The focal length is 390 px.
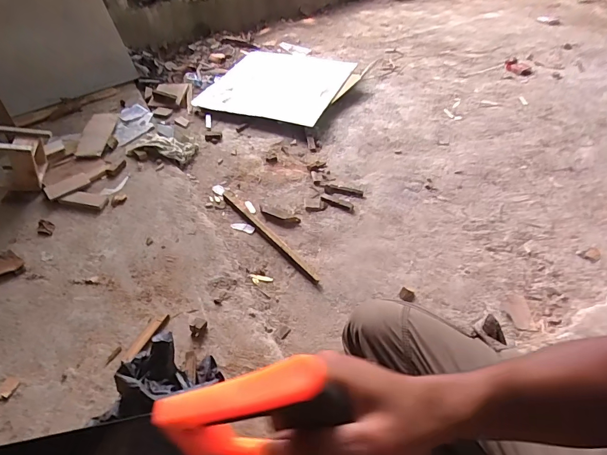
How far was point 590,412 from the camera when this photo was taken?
33.6 centimetres

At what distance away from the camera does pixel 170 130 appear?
147.2 centimetres

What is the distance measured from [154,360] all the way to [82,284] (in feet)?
1.20

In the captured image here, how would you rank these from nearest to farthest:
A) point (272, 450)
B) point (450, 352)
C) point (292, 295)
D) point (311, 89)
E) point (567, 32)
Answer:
1. point (272, 450)
2. point (450, 352)
3. point (292, 295)
4. point (311, 89)
5. point (567, 32)

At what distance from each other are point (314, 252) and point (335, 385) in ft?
2.81

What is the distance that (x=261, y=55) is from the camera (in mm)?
1972

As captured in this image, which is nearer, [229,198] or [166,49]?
[229,198]

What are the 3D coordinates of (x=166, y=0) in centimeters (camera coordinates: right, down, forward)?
(-70.4, -115.5, 196.8)

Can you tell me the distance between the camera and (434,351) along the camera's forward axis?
52.2 cm

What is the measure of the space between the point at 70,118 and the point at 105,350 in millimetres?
1085

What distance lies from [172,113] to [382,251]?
1.05 metres

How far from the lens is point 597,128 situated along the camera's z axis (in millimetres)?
1583

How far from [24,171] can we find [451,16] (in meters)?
2.48

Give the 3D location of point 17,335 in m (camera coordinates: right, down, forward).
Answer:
(-0.655, 0.248, 0.837)

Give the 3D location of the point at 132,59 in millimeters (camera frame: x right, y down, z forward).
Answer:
(-770, -748, 1706)

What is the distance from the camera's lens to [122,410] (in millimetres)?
691

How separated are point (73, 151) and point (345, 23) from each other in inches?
67.69

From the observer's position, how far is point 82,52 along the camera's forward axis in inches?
67.86

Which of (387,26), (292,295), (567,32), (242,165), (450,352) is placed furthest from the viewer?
(387,26)

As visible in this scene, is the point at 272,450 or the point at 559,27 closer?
the point at 272,450

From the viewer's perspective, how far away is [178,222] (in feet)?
3.64

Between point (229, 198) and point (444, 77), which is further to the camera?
point (444, 77)

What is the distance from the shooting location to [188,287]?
0.95 meters
